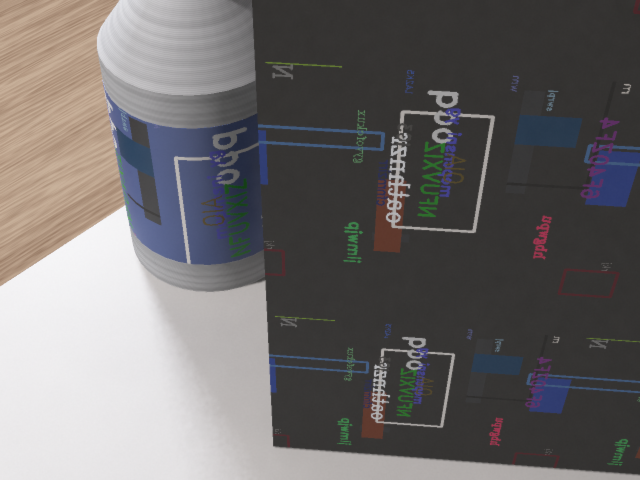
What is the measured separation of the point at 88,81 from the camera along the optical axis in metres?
1.75

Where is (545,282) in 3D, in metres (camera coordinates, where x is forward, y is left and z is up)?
(0.262, -0.059, -0.011)

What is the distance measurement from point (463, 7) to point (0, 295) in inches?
9.27

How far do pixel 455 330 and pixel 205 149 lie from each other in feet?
0.34

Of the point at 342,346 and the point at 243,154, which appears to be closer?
the point at 342,346

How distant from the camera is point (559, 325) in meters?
0.27

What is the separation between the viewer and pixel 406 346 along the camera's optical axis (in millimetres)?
286

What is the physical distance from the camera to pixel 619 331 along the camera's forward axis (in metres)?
0.27

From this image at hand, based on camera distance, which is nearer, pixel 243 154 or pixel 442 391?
pixel 442 391

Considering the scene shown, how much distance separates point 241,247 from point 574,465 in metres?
0.14

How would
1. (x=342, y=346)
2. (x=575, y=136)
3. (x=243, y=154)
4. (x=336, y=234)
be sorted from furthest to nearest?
(x=243, y=154) > (x=342, y=346) > (x=336, y=234) > (x=575, y=136)

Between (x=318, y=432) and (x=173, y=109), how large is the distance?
4.42 inches

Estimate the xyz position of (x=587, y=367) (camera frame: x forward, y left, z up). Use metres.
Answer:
(0.286, -0.076, -0.036)

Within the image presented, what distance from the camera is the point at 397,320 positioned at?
27.8cm

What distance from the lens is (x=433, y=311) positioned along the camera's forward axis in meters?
0.27

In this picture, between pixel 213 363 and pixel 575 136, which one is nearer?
pixel 575 136

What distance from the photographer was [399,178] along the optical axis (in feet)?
0.79

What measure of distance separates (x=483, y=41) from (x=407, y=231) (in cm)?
5.9

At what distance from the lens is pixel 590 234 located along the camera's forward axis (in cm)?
24.9

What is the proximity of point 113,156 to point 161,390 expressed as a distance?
1305mm

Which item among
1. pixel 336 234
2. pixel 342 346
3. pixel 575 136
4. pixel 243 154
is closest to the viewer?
pixel 575 136

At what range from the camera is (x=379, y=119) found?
0.749 ft

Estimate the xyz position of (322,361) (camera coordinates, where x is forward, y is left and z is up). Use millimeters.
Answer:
(295, -1, -36)
